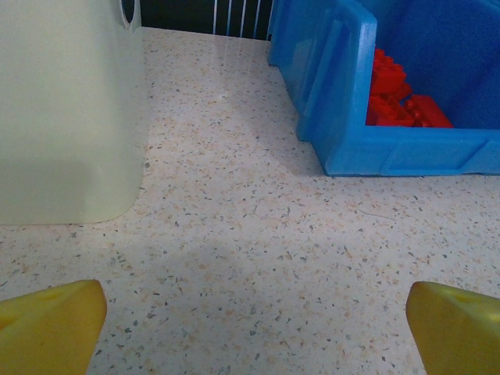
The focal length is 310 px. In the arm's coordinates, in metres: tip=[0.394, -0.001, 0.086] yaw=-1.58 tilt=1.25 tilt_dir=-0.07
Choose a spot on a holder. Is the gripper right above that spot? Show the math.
Holder: at (62, 109)
Going straight down, the gripper lands at: (229, 363)
Gap right in the picture ≈ -0.082 m
Gap up in the picture ≈ 0.067 m
Picture right, in the arm's axes = (cos(yaw), sin(yaw)) = (cos(-1.58), sin(-1.58)) = (-0.009, -1.000)
Picture up, in the arm's axes = (-sin(yaw), cos(yaw)) = (1.000, -0.009)
Move = gap right · picture right + gap up · picture up = -0.082 · (-0.009, -1.000) + 0.067 · (1.000, -0.009) = (0.068, 0.081) m
Goal = tip + move = (0.394, -0.001) + (0.068, 0.081) = (0.462, 0.080) m
Length of the move = √(0.068² + 0.081²) = 0.106 m
Lined up (within 0.02 m)? 0.106 ≥ 0.02, so no
